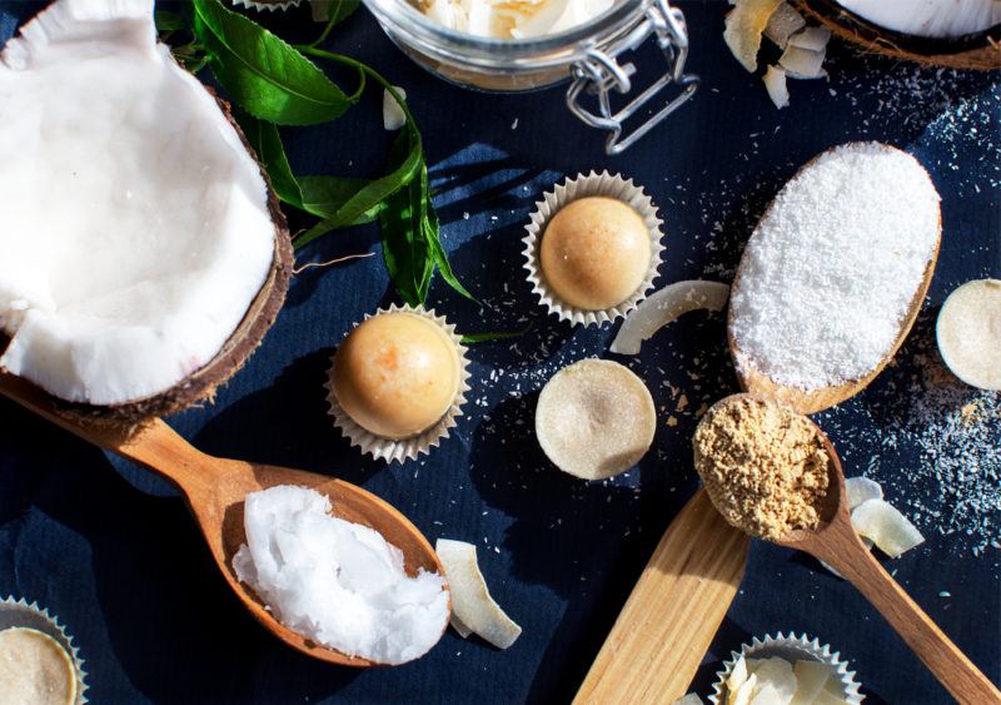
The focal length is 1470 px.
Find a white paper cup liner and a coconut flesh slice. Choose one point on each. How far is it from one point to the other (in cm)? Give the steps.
White paper cup liner: at (422, 437), depth ≈ 41.2 cm
Coconut flesh slice: at (667, 311), depth ≈ 41.9 cm
Difference in the image plane ≈ 7.8 cm
Depth difference = 41.9 − 41.2 = 0.7 cm
Straight-line distance = √(difference in the image plane² + depth difference²) = √(7.8² + 0.7²) = 7.8 cm
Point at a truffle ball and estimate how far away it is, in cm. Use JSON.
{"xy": [397, 375], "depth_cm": 39.0}
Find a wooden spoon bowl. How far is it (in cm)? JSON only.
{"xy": [820, 393], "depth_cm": 41.1}
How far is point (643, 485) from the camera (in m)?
0.423
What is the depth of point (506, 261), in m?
0.424
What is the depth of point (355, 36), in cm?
42.4
